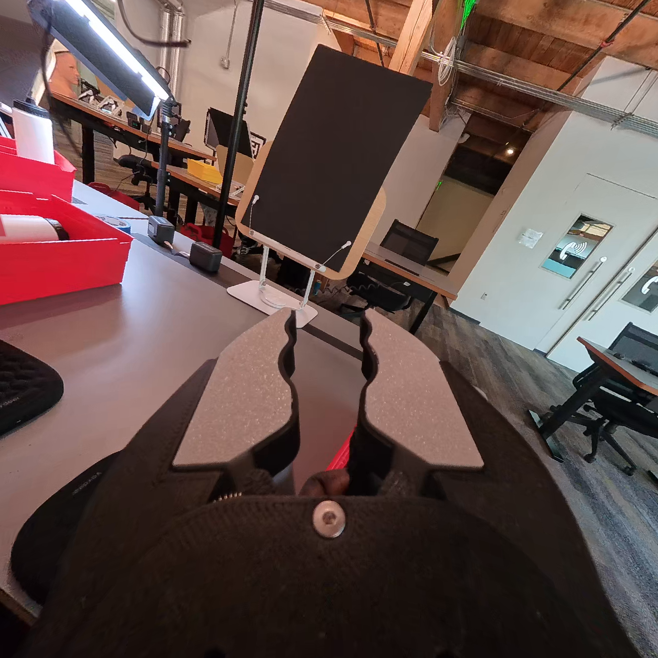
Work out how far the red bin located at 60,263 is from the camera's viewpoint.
Roughly 17.4in from the viewpoint.
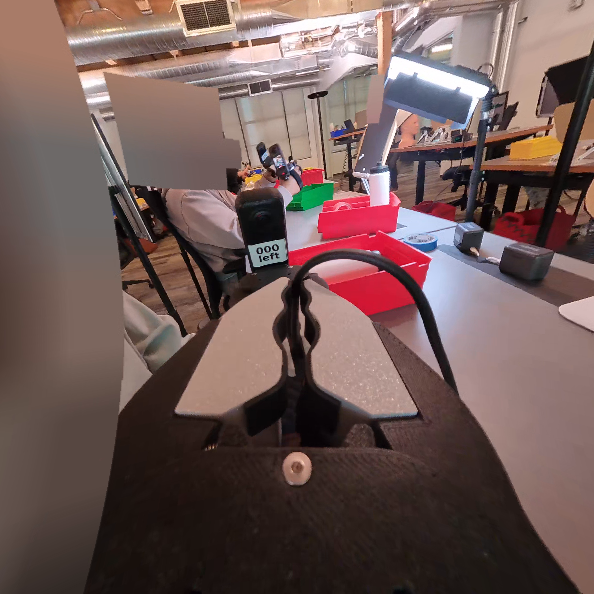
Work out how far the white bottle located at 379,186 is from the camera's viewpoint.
Roughly 36.6in from the viewpoint.
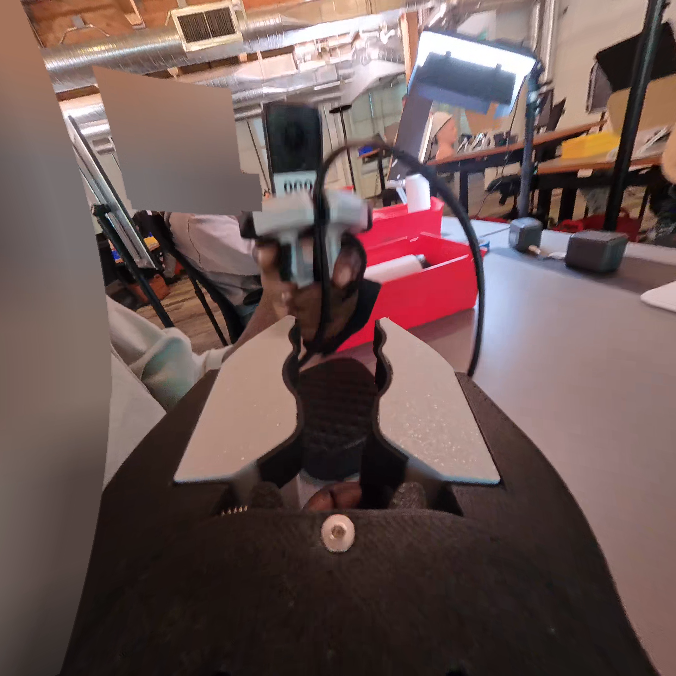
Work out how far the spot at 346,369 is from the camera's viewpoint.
Roughly 15.9in from the viewpoint.
